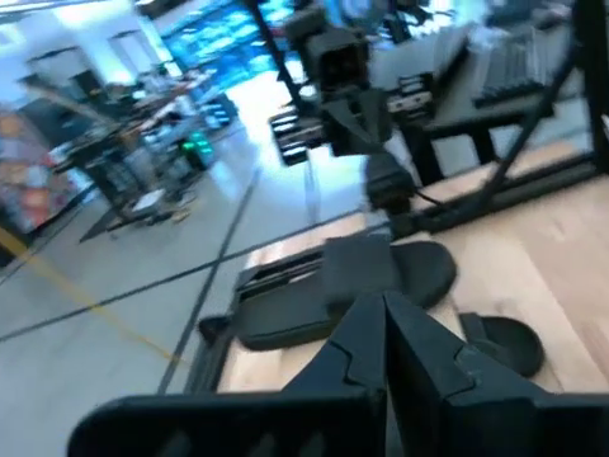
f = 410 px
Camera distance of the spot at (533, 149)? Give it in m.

I'd estimate 0.810 metres.

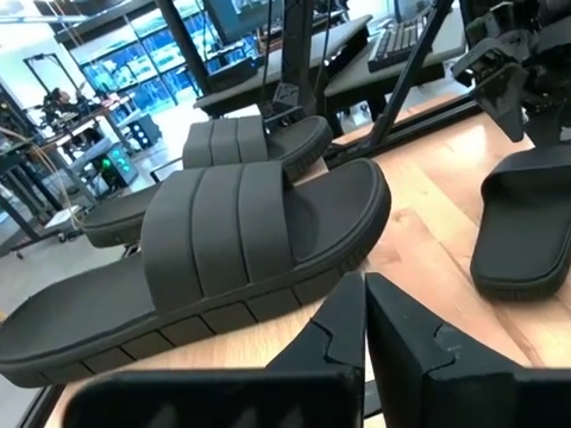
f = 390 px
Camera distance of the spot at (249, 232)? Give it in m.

I'd estimate 0.200 metres.

